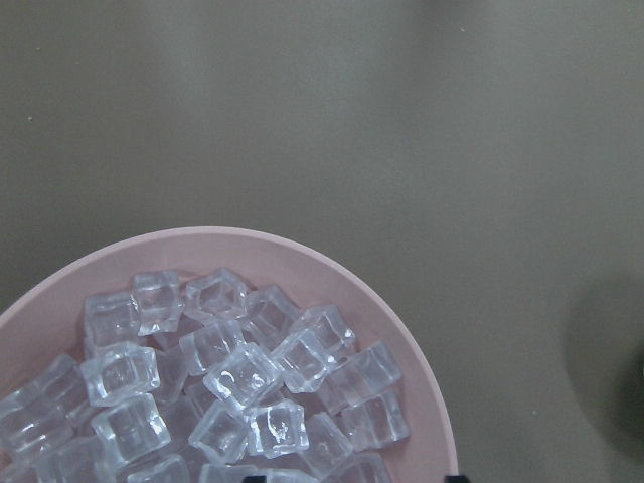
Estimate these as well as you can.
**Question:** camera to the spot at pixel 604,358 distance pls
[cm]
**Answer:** about 34cm

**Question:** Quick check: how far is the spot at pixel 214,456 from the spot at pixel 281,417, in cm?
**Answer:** about 3cm

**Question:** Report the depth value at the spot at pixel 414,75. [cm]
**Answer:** about 39cm

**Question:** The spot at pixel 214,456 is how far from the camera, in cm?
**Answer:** about 21cm

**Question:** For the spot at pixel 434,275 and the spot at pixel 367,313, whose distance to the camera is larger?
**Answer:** the spot at pixel 434,275

